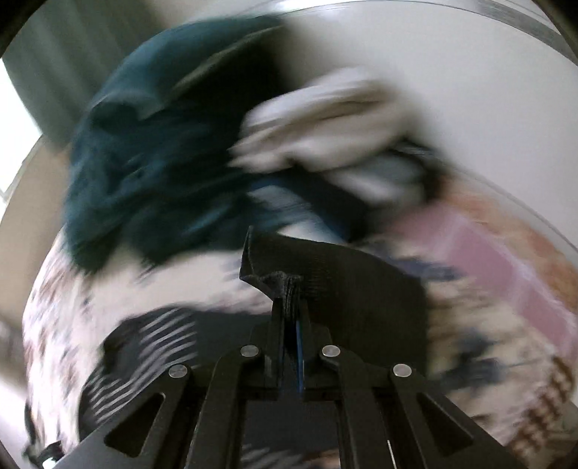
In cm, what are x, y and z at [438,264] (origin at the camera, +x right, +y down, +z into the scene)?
(14.3, 2.7, 18.1)

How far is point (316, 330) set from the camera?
87mm

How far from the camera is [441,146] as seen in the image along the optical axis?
28.9 centimetres

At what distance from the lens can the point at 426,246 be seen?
0.642 feet

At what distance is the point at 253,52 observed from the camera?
40.8cm

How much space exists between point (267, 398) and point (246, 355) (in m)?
0.018

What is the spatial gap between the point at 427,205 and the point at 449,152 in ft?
0.502

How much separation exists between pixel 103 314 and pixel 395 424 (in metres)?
0.396

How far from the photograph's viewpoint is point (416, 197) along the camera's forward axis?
23.2cm

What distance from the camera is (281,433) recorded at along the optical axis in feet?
0.359

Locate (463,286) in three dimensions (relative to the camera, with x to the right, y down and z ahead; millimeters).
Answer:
(162, 46, 162)

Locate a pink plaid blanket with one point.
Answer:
[496,269]

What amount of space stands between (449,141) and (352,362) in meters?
0.367

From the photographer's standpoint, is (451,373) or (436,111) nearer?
(451,373)

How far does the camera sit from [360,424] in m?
0.040

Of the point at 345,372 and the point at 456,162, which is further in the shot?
the point at 456,162

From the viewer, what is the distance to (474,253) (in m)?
0.176

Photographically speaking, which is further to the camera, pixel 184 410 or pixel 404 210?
pixel 404 210
